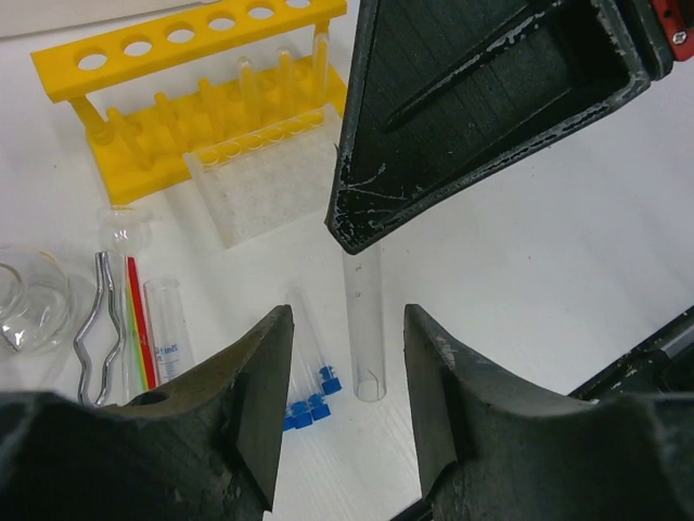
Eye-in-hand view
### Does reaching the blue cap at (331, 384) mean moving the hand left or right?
left

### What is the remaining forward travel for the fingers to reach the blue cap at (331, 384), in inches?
1.7 inches

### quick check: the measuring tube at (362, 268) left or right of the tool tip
right

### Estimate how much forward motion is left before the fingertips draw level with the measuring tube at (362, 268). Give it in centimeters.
13.6 centimeters

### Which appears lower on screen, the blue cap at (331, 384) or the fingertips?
the blue cap at (331, 384)

